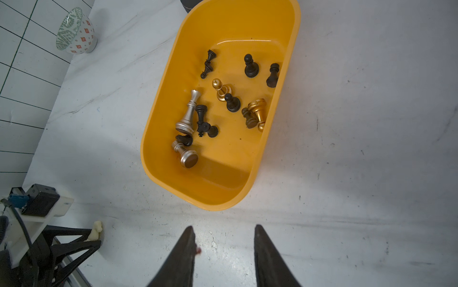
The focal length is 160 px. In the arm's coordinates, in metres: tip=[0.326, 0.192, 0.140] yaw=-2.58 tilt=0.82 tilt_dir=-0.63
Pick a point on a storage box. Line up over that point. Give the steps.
Storage box: pixel (159, 111)
Going straight down, the gripper lands at: (259, 212)
Error right in the image ≈ -0.125 m
Error up in the image ≈ 0.126 m
Image right, in the arm's axes = (cos(yaw), sin(yaw)) = (cos(-2.58), sin(-2.58)) = (-0.846, -0.533)
Image up, in the arm's axes = (-sin(yaw), cos(yaw)) = (0.533, -0.846)
Move = error right × image right + error up × image up = -0.125 × (-0.846, -0.533) + 0.126 × (0.533, -0.846) = (0.173, -0.040) m
Target = tip + move = (0.326, 0.192) + (0.173, -0.040) = (0.499, 0.152) m
Length of the move = √(0.173² + (-0.040)²) = 0.178 m
Lined up before moving (within 0.02 m)? 0.178 ≥ 0.02, so no
